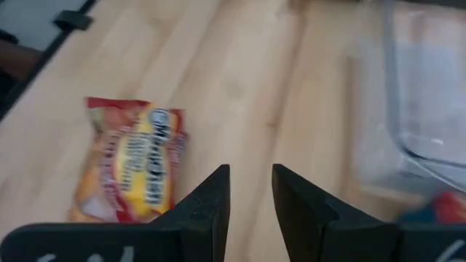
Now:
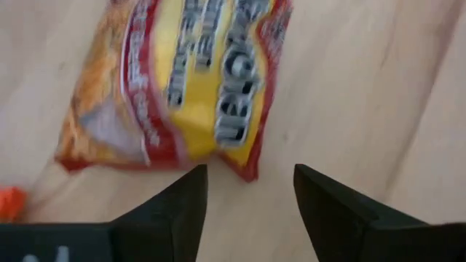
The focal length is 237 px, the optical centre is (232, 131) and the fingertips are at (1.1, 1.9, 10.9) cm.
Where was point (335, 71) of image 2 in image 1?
[219, 155]
